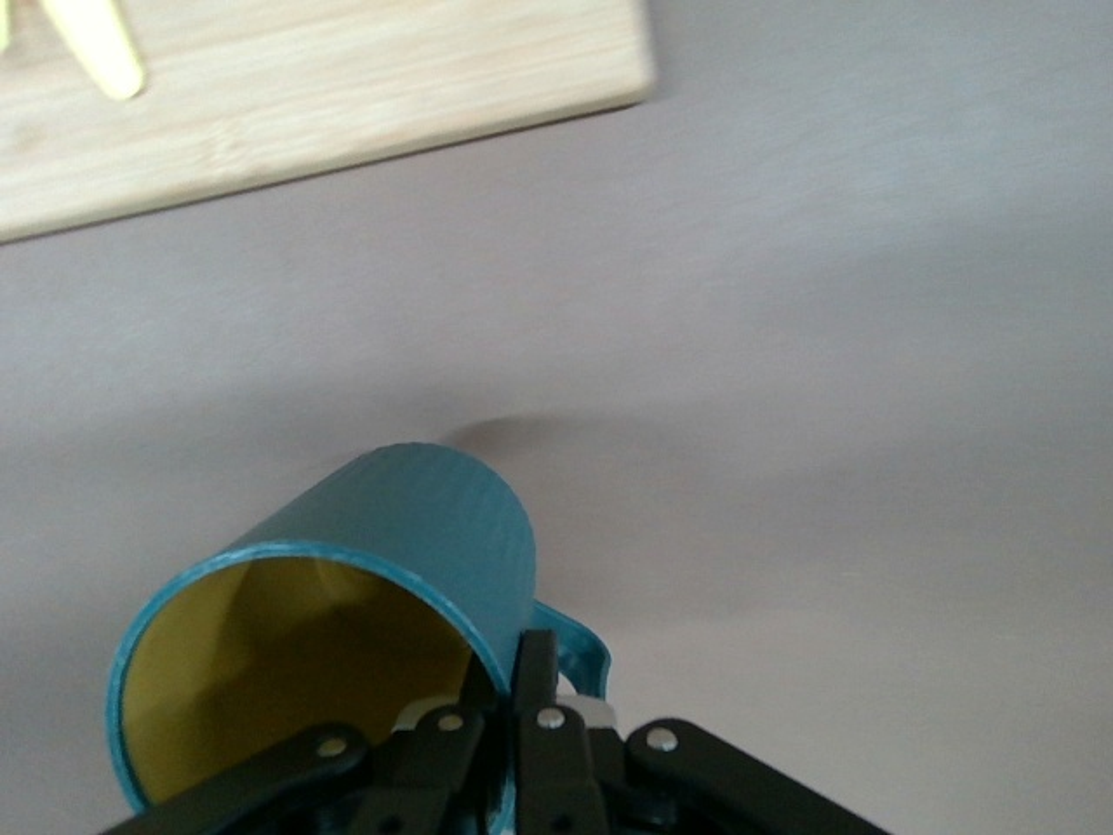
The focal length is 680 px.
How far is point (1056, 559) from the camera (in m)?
0.26
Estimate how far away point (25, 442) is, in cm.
26.2
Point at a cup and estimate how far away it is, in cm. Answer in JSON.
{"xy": [353, 607], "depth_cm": 22.3}
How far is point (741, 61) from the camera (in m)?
0.23
